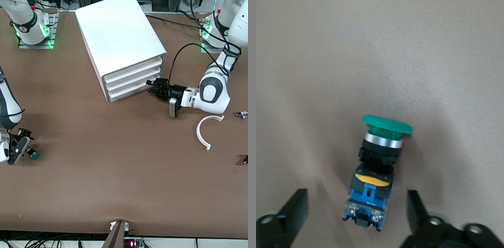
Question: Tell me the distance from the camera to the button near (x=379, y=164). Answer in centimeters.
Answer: 14.4 centimetres.

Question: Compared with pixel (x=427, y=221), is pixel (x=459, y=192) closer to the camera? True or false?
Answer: False.

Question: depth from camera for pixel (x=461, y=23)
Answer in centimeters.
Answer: 15.9 centimetres.

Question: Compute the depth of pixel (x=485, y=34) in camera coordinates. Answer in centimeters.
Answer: 15.7 centimetres.

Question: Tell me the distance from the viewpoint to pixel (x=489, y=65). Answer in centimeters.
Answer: 15.8 centimetres.

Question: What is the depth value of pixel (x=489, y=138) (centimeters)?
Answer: 16.0 centimetres.

